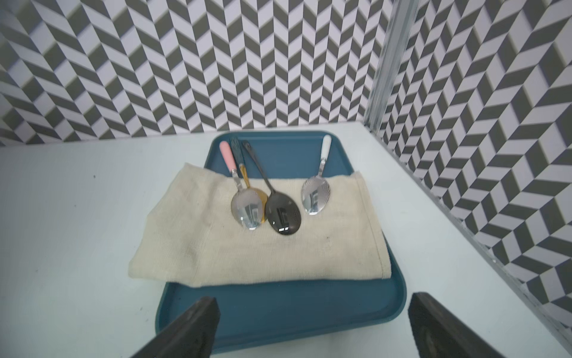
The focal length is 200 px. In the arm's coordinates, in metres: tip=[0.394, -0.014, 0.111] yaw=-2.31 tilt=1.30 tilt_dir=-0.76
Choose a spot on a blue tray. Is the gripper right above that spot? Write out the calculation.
Blue tray: at (278, 310)
Where the gripper would land: (293, 351)
Error right in the image ≈ -0.014 m
Error up in the image ≈ 0.025 m
Image right, in the arm's axes = (cos(yaw), sin(yaw)) = (cos(-2.31), sin(-2.31)) = (-0.674, -0.739)
Image up, in the arm's axes = (-sin(yaw), cos(yaw)) = (0.739, -0.674)
Move = error right × image right + error up × image up = -0.014 × (-0.674, -0.739) + 0.025 × (0.739, -0.674) = (0.028, -0.007) m
New position = tip + move = (0.394, -0.014) + (0.028, -0.007) = (0.422, -0.021) m
Distance to move = √(0.028² + (-0.007)²) = 0.029 m
Lined up (within 0.02 m)? 0.029 ≥ 0.02, so no
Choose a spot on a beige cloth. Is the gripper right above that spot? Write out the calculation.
Beige cloth: at (263, 247)
Where the gripper would land: (293, 351)
Error right in the image ≈ -0.034 m
Error up in the image ≈ 0.079 m
Image right, in the arm's axes = (cos(yaw), sin(yaw)) = (cos(-2.31), sin(-2.31)) = (-0.674, -0.739)
Image up, in the arm's axes = (-sin(yaw), cos(yaw)) = (0.739, -0.674)
Move = error right × image right + error up × image up = -0.034 × (-0.674, -0.739) + 0.079 × (0.739, -0.674) = (0.081, -0.028) m
New position = tip + move = (0.394, -0.014) + (0.081, -0.028) = (0.475, -0.042) m
Distance to move = √(0.081² + (-0.028)²) = 0.086 m
Lined up (within 0.02 m)? 0.086 ≥ 0.02, so no
